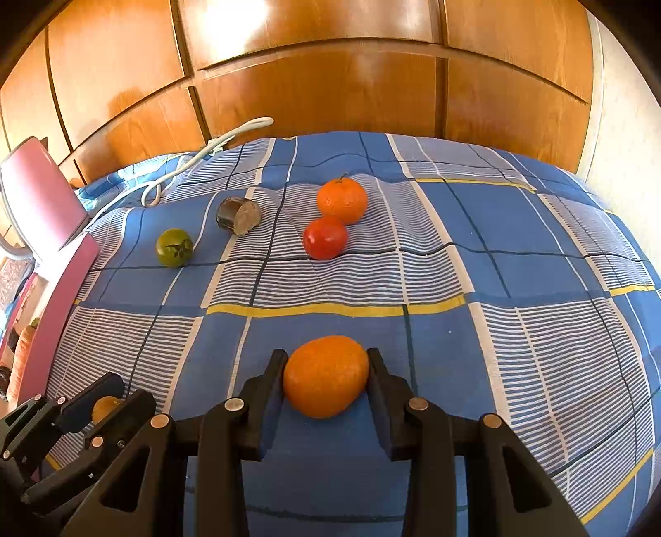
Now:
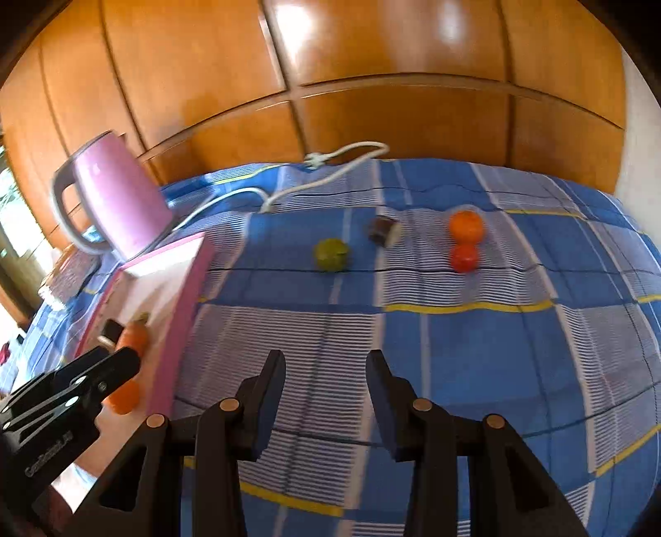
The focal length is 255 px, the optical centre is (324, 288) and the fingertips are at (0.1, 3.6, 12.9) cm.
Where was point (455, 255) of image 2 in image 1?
[308, 236]
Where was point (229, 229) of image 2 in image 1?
[113, 227]
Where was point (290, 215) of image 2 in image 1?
[162, 206]
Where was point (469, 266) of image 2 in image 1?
[330, 250]
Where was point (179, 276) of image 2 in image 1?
[56, 281]
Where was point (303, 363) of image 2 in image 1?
[123, 373]
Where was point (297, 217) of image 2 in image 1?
[167, 209]
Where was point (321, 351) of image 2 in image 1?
[137, 360]
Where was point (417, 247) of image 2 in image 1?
[275, 230]
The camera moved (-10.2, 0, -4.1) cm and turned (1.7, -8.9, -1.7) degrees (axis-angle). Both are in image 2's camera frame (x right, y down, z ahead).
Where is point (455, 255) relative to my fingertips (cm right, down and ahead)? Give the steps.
In image 1: (308, 236)
Lens distortion: too large to triangulate
Depth: about 20.7 cm
Right of the camera: about 11.8 cm
Down from the camera: about -3.0 cm
Offset = (right, down, depth) - fingertips = (11.8, -3.0, 20.7) - (0.1, 3.6, 12.9) = (11.7, -6.6, 7.8) cm
Between the fingers? no
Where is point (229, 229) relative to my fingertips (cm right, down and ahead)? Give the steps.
In image 1: (113, 227)
Lens distortion: too large to triangulate
Depth: about 32.2 cm
Right of the camera: about -13.0 cm
Down from the camera: about -8.0 cm
Offset = (right, down, depth) - fingertips = (-13.0, -8.0, 32.2) - (0.1, 3.6, 12.9) = (-13.1, -11.6, 19.3) cm
Between the fingers? no
